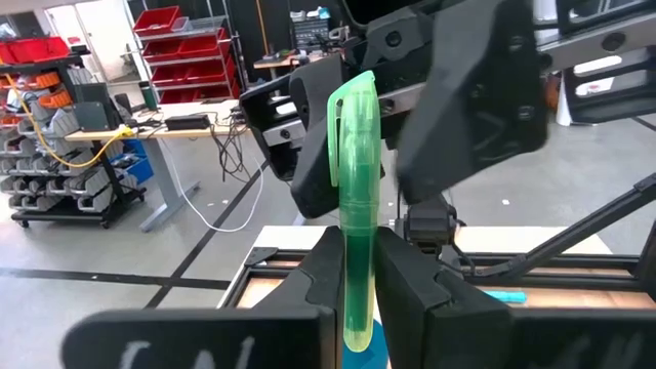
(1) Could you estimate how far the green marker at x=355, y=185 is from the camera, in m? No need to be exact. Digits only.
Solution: 0.09
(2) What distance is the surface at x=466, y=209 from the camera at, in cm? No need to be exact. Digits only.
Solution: 238
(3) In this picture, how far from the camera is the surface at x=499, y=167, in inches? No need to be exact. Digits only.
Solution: 112
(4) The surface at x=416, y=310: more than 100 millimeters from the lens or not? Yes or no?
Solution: No.
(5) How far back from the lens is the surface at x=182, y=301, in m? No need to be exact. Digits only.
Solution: 1.88
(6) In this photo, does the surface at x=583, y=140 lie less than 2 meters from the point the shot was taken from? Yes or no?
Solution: No.
